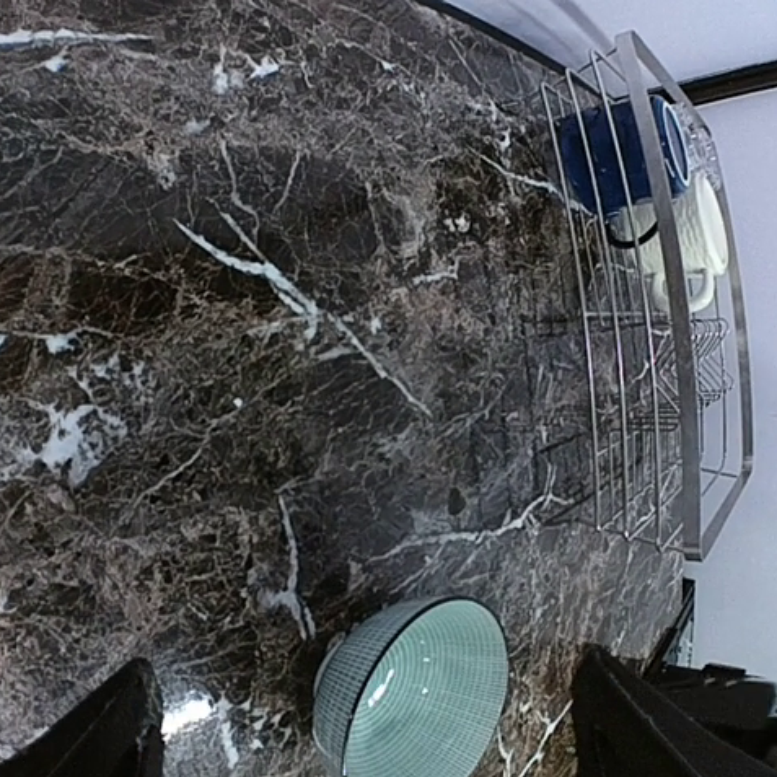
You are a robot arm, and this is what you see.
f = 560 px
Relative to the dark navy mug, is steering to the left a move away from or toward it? away from
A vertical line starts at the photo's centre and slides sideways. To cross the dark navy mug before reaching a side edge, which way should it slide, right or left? right
